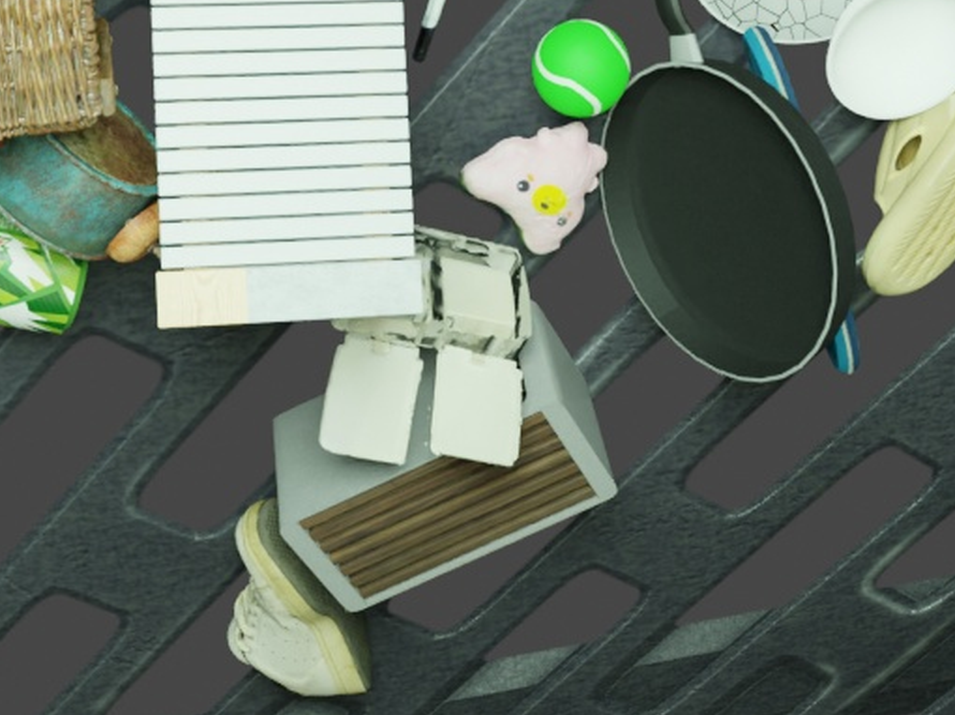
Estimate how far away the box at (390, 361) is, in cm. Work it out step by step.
Opposite edges: (438, 230), (438, 456)
Physical size across the view ~ 15.8 cm
Size in pixels = 456 - 230 = 226 px
Focal length ~ 1720 px
Depth = focal length * physical size / size in pixels = 1720 * 15.8 / 226 = 120.2 cm
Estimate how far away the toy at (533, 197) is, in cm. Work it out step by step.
Opposite edges: (501, 210), (586, 126)
Physical size across the view ~ 8.5 cm
Size in pixels = sqrt((586 - 501)**2 + (210 - 126)**2) = 120 px
Depth = focal length * physical size / size in pixels = 1720 * 8.5 / 120 = 121.8 cm
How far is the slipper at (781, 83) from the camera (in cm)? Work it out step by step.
Opposite edges: (757, 26), (853, 374)
Physical size across the view ~ 25.7 cm
Size in pixels = sqrt((853 - 757)**2 + (374 - 26)**2) = 361 px
Depth = focal length * physical size / size in pixels = 1720 * 25.7 / 361 = 122.4 cm
